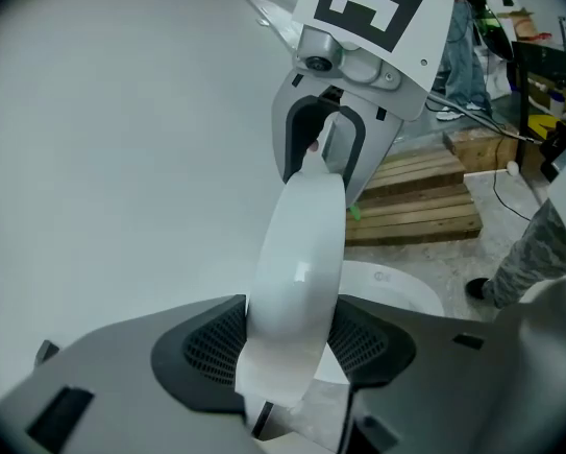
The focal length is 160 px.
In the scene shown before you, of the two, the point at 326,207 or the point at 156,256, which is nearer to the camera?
the point at 326,207

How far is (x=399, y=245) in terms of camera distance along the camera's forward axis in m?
0.865

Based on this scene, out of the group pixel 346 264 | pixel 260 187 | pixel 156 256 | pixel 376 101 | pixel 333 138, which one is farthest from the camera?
pixel 333 138

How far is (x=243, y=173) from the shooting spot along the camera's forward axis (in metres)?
0.695

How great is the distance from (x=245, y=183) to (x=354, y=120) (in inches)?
25.84

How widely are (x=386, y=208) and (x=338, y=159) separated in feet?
2.173

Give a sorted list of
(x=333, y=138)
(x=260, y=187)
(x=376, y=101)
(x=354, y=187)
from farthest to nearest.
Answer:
(x=333, y=138), (x=260, y=187), (x=354, y=187), (x=376, y=101)

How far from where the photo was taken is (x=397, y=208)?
909 mm

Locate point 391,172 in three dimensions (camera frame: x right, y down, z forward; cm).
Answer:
(79.4, -38.9, 97.6)

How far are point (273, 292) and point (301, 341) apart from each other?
0.037 meters

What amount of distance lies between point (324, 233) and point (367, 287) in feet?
1.506

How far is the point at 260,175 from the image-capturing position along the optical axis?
0.766 metres

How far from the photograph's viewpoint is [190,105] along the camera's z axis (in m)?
0.504

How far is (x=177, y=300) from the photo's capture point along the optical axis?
1.358 ft

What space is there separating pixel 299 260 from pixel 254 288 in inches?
1.26

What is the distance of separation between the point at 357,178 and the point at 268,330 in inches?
4.98

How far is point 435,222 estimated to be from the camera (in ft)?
2.289

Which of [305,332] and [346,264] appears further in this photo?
[346,264]

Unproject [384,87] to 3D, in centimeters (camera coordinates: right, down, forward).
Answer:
(6.5, -8.9, 6.8)

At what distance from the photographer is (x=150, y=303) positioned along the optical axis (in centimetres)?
34.8

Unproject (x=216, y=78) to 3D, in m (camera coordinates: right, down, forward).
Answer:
(-0.350, -0.750, 0.582)

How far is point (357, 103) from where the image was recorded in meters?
0.090

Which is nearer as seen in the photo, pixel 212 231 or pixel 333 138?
pixel 212 231
